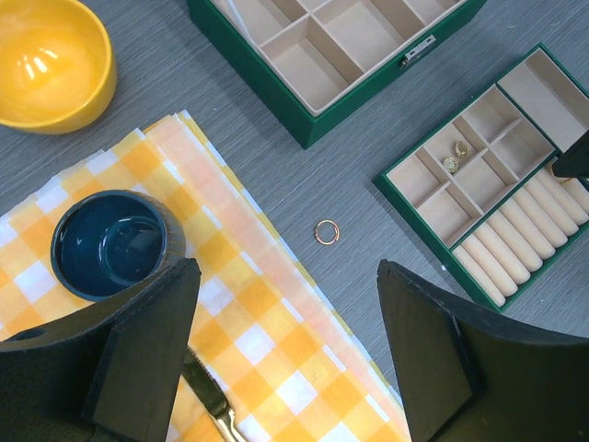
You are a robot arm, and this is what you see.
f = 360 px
Operator: Scanning the gripper left-to-right across the camera view, does it line up with the dark blue cup after or before crossing where it is now?
Robot: Before.
Operator: To slide the yellow bowl at pixel (x=58, y=64) toward the centre of the photo, which side of it should you push on, left or right?
Robot: Left.
